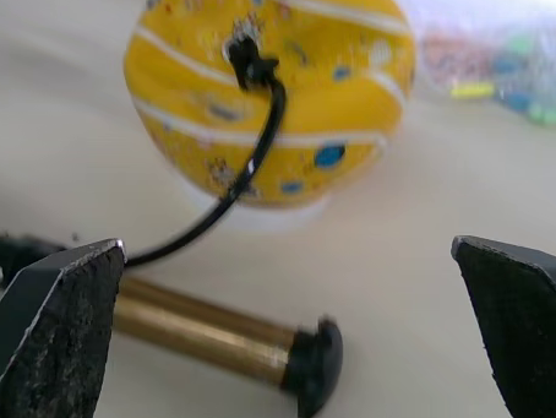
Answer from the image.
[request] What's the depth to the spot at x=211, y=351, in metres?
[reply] I'd say 0.228 metres.
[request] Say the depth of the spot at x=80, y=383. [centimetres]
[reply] Close to 7.5 centimetres.
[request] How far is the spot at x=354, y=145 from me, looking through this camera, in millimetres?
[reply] Around 278 millimetres.
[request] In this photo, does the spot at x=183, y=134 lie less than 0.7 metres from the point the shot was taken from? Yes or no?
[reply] yes
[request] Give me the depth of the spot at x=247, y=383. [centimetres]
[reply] 22.8 centimetres.
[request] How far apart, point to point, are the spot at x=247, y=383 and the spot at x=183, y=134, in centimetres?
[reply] I'd say 14.1 centimetres.
